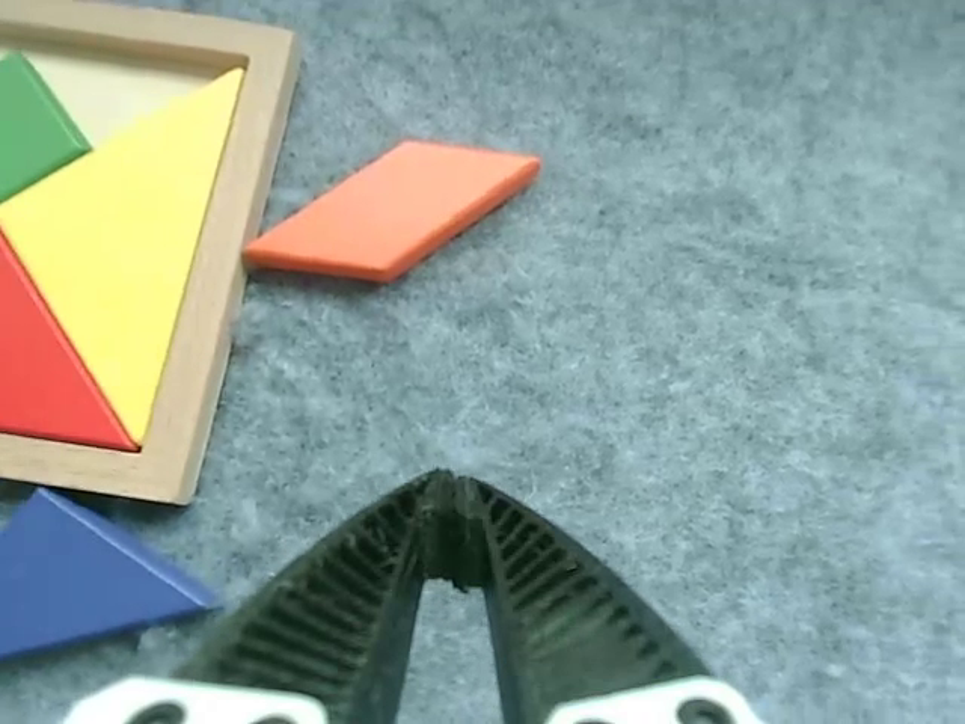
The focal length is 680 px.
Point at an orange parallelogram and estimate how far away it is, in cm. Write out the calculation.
Location: (392, 207)
Edge pixels: (364, 167), (424, 258)
Size in the image = √((424 - 364)² + (258 - 167)²) = 109 px
Actual size ≈ 2.7 cm
Distance from the camera = focal length · actual size / size in the image = 680 · 2.7 / 109 = 16.8 cm
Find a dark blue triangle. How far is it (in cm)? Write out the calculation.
Location: (76, 572)
Edge pixels: (80, 506), (109, 634)
Size in the image = √((109 - 80)² + (634 - 506)²) = 131 px
Actual size ≈ 2.8 cm
Distance from the camera = focal length · actual size / size in the image = 680 · 2.8 / 131 = 14.5 cm
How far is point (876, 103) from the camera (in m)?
0.19
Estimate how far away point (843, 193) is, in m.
0.18
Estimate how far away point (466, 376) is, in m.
0.17
